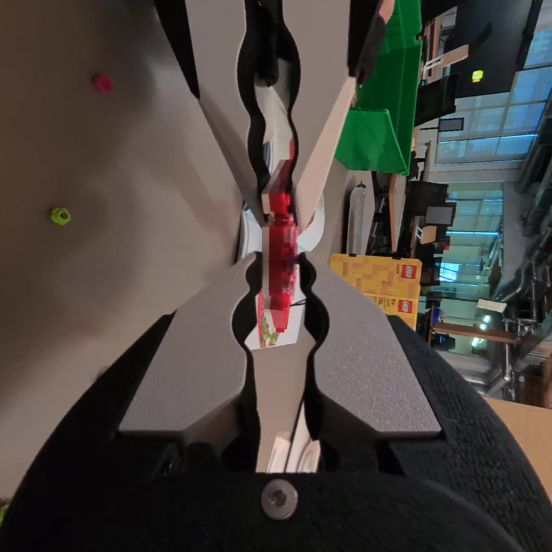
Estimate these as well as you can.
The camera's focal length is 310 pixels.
Input: The point at (364,91) closer than the point at (419,206)?
Output: yep
Input: Is the point at (394,421) set back farther from the camera than the point at (357,250)?
Output: nope
Input: Between the point at (258,246) and the point at (181,255), what's the distance (centimetres)?
Output: 9.5 cm
Input: How far away does the point at (181,255) sit from the point where this was shot (centimetres)?
Output: 21.5 cm
Input: How far away from the viewer does the point at (258,246) sit (centimetres)?
Output: 29.6 cm
Input: What depth does the camera see the point at (220,97) at (centimetres)?
Output: 13.2 cm
